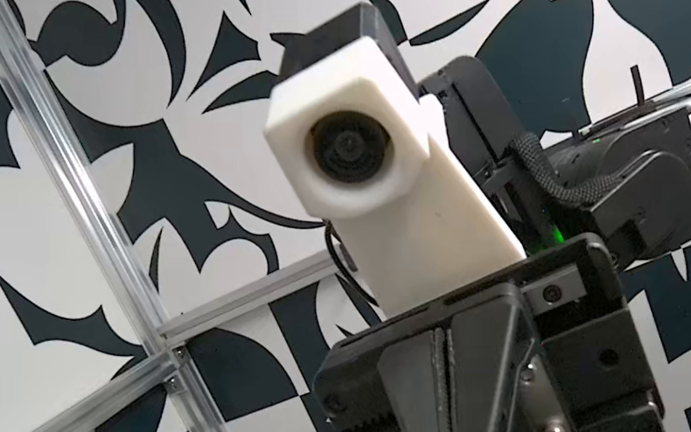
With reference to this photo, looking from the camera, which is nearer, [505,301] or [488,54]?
[505,301]

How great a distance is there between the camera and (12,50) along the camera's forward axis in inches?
34.24

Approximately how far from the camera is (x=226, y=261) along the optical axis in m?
0.847

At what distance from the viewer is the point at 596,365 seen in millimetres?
164

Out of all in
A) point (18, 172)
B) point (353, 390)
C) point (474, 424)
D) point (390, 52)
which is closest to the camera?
point (474, 424)

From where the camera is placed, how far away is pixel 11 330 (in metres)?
0.725

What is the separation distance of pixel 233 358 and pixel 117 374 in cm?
14.4

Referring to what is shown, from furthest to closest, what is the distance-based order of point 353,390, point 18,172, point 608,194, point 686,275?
point 18,172 → point 686,275 → point 608,194 → point 353,390

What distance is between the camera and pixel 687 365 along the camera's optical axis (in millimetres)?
660

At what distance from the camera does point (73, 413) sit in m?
0.702

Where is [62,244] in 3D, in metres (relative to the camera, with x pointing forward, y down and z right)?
(0.835, 0.042, -0.349)

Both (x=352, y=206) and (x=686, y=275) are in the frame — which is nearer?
(x=352, y=206)

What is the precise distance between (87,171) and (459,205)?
0.807 m

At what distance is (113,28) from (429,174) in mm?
767

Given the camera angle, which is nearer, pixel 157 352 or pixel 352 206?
pixel 352 206

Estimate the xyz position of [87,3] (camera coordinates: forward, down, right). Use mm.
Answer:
(848, -235, -305)

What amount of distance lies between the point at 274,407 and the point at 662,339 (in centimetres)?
54.7

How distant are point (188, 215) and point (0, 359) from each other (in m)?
0.267

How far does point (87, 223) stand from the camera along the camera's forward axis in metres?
0.870

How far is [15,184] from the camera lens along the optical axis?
0.815 metres

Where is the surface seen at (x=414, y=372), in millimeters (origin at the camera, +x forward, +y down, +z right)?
(159, 41, 20)

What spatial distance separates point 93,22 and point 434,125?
0.782m

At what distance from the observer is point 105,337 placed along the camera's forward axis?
826mm
